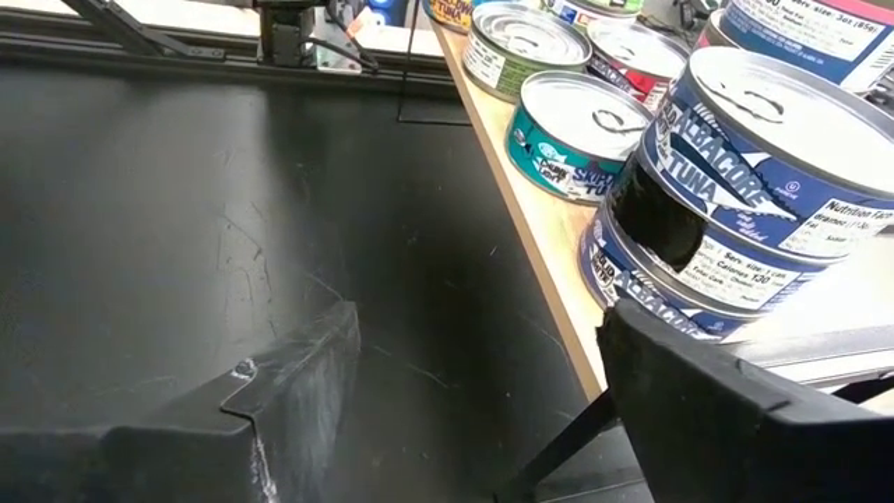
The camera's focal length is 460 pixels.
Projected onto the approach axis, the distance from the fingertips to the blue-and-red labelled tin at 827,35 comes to 119 mm.
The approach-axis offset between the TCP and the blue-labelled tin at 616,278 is 77 mm.
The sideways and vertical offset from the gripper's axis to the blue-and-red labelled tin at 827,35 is 155 mm right and 73 mm up.
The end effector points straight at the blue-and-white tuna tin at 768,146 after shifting 84 mm right and 37 mm up.
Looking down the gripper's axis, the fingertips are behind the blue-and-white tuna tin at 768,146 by 37 mm.
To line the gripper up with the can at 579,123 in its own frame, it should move 62 mm right and 32 mm up.
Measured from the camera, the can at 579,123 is 245 mm away.
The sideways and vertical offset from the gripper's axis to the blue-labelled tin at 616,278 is 61 mm right and 23 mm down.
